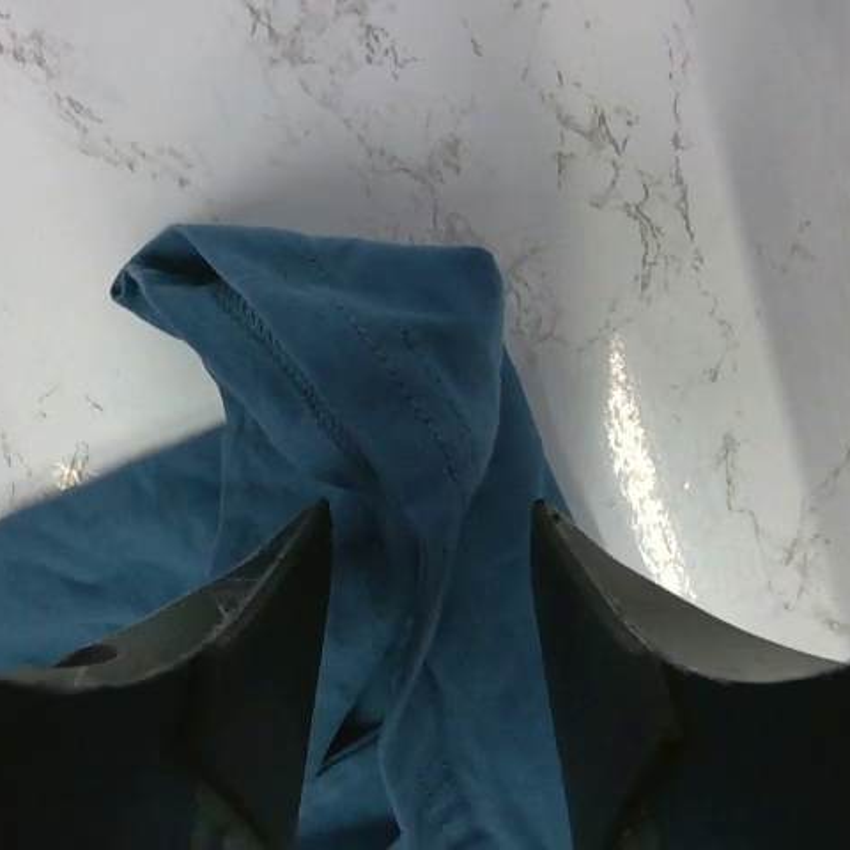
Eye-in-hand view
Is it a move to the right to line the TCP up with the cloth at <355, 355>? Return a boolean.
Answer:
False
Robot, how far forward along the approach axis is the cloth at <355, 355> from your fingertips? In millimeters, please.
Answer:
It's 23 mm.
